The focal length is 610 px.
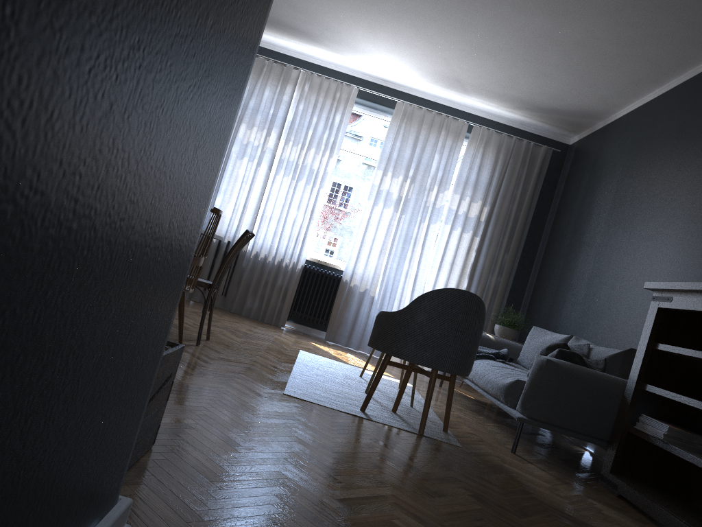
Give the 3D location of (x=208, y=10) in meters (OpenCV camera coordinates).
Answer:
(-0.21, -0.39, 0.90)

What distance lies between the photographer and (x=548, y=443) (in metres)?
4.28

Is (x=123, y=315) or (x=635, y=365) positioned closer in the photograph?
(x=123, y=315)

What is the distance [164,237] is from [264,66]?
20.1ft

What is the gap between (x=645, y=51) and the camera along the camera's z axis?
4589 mm

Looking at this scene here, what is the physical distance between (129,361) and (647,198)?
4662 millimetres

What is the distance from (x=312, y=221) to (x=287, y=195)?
1.30 ft

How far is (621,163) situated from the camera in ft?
17.9

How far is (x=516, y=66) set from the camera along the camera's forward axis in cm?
551

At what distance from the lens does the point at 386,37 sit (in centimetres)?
574

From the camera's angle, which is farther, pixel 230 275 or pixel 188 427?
pixel 230 275

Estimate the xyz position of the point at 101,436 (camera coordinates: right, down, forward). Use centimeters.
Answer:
(-42, 27, 102)

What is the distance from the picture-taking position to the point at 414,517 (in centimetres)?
196

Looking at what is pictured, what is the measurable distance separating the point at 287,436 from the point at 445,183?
4755 millimetres

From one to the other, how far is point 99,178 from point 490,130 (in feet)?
21.3

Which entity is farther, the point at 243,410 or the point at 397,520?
the point at 243,410

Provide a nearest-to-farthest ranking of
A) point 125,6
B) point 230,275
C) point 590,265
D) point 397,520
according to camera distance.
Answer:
point 125,6 → point 397,520 → point 590,265 → point 230,275

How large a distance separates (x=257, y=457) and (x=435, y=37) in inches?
176

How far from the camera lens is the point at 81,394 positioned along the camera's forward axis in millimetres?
860

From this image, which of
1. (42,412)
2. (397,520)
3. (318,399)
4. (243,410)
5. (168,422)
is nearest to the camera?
(42,412)

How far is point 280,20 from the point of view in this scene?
611cm

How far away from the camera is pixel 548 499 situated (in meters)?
2.72

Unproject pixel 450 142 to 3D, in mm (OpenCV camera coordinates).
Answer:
(1105, -1457, 6778)
